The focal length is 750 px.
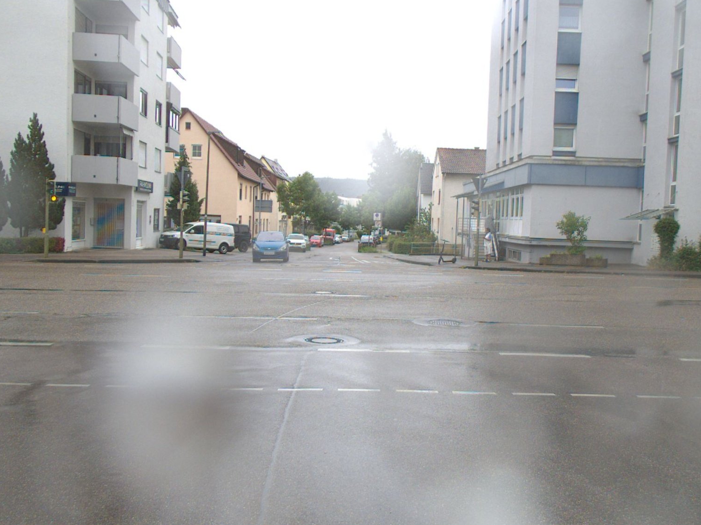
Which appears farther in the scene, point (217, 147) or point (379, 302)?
point (217, 147)

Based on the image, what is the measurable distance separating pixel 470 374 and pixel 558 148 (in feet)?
96.4

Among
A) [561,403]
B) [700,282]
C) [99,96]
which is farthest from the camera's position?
[99,96]

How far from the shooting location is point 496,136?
157ft

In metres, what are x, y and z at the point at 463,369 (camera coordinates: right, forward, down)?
(1.59, 10.61, 1.44)

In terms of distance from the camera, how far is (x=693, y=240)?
105ft

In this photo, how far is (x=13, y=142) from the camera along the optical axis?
114ft

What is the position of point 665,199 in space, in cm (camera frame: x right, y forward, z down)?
(1409, 3355, -270)

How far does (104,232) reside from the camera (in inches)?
1561

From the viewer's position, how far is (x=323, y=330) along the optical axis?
1429 centimetres

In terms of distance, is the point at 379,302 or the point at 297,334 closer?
the point at 297,334

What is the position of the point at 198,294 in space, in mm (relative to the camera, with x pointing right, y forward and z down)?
(-4063, 20124, 811)

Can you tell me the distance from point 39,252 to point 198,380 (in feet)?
86.2

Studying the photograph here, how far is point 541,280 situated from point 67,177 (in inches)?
880

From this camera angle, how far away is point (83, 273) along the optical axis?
996 inches

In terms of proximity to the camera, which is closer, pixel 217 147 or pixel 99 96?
pixel 99 96

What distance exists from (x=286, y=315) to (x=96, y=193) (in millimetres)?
26309

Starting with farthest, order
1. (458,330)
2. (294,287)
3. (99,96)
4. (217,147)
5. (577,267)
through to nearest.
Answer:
(217,147) → (99,96) → (577,267) → (294,287) → (458,330)

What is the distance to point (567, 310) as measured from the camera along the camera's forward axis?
18.1 metres

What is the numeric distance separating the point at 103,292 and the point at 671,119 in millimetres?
25606

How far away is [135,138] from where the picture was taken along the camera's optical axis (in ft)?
130

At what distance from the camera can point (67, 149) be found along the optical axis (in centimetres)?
3495

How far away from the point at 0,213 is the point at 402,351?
83.7ft
